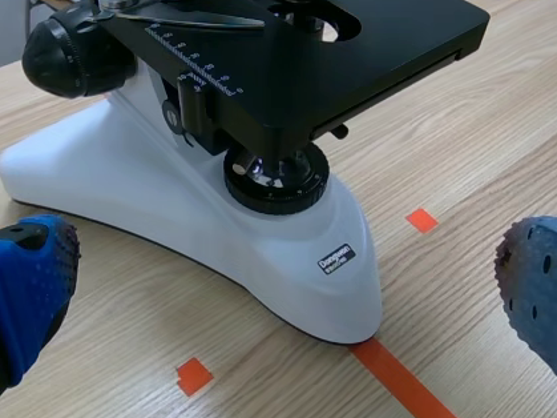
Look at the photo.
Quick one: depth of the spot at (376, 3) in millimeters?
259 mm or so.

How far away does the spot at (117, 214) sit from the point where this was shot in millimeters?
Depth: 358 mm.

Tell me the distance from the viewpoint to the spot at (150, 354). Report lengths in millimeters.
That's 323 mm.

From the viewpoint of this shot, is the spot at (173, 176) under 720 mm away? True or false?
True.

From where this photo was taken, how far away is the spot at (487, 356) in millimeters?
342 mm from the camera.

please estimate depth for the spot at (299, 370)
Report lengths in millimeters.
I'd estimate 323 mm.

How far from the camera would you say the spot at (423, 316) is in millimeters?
359 mm, roughly.

